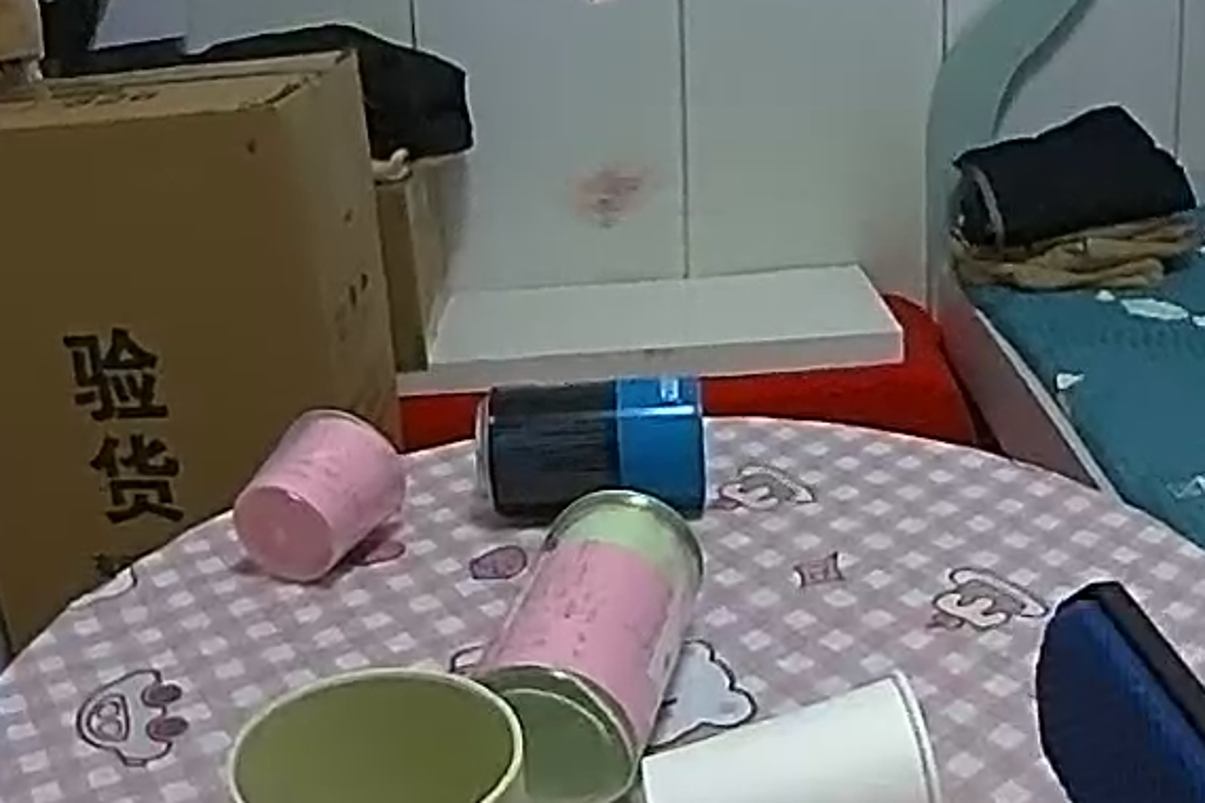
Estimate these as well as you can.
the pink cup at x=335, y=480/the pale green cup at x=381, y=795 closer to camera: The pale green cup
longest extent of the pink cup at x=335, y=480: 9.0cm
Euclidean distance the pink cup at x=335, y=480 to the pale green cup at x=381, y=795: 26.5cm
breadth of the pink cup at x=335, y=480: 6.0cm
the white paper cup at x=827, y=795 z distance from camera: 35.8cm
